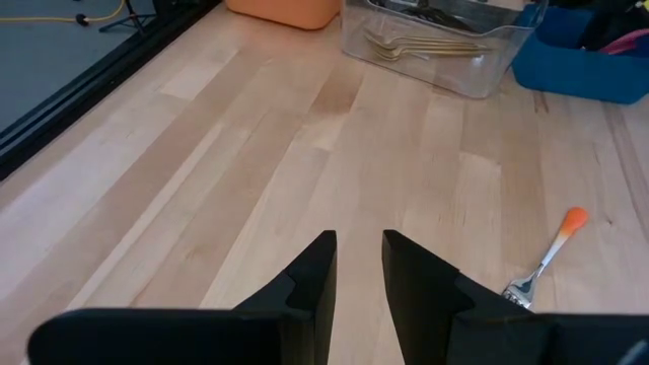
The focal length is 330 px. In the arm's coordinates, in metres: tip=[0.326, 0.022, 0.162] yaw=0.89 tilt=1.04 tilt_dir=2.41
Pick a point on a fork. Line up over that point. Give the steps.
Fork: pixel (519, 290)
Spot straight below the gripper: (321, 359)
Gap right in the picture ≈ 0.171 m
Gap up in the picture ≈ 0.055 m
Picture right, in the arm's axes = (cos(yaw), sin(yaw)) = (cos(0.89), sin(0.89)) = (0.629, 0.777)
Picture up, in the arm's axes = (-sin(yaw), cos(yaw)) = (-0.777, 0.629)
Move = gap right × picture right + gap up × picture up = 0.171 × (0.629, 0.777) + 0.055 × (-0.777, 0.629) = (0.065, 0.167) m
Goal = tip + move = (0.326, 0.022) + (0.065, 0.167) = (0.391, 0.189) m
Length of the move = √(0.065² + 0.167²) = 0.179 m
Already lined up (within 0.02 m)? 0.179 ≥ 0.02, so no
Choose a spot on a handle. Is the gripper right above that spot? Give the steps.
Handle: pixel (575, 218)
Spot straight below the gripper: (321, 359)
Gap right in the picture ≈ 0.257 m
Gap up in the picture ≈ 0.129 m
Picture right, in the arm's axes = (cos(yaw), sin(yaw)) = (cos(0.89), sin(0.89)) = (0.629, 0.777)
Picture up, in the arm's axes = (-sin(yaw), cos(yaw)) = (-0.777, 0.629)
Move = gap right × picture right + gap up × picture up = 0.257 × (0.629, 0.777) + 0.129 × (-0.777, 0.629) = (0.061, 0.281) m
Goal = tip + move = (0.326, 0.022) + (0.061, 0.281) = (0.387, 0.303) m
Length of the move = √(0.061² + 0.281²) = 0.288 m
Lined up (within 0.02 m)? 0.288 ≥ 0.02, so no
